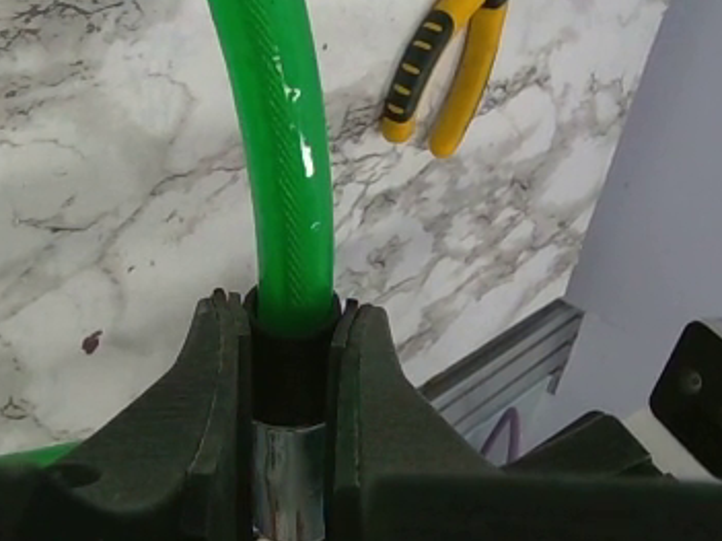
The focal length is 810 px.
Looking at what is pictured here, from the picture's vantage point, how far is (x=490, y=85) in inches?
16.55

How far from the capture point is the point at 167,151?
0.272 meters

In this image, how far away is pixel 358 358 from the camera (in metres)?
0.111

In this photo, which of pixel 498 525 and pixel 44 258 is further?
pixel 44 258

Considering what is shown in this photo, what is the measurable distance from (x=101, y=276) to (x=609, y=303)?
50.9 centimetres

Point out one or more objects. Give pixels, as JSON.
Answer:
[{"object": "cable", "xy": [272, 64]}]

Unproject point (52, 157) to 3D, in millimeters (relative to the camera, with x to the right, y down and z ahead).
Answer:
(-93, -34, 237)

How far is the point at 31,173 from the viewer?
0.235m

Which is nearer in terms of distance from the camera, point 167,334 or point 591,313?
point 167,334

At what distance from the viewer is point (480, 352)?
0.612 metres

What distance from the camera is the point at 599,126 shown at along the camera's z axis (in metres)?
0.568

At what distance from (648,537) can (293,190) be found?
0.295 feet

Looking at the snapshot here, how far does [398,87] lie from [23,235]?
17.3 centimetres

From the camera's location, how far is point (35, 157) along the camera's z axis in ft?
0.764

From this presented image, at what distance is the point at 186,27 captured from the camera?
9.91 inches

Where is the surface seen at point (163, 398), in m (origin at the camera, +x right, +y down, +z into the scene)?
(-0.023, 0.015, 0.096)

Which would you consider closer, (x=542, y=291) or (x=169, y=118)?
(x=169, y=118)

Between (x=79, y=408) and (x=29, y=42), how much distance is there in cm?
14.2
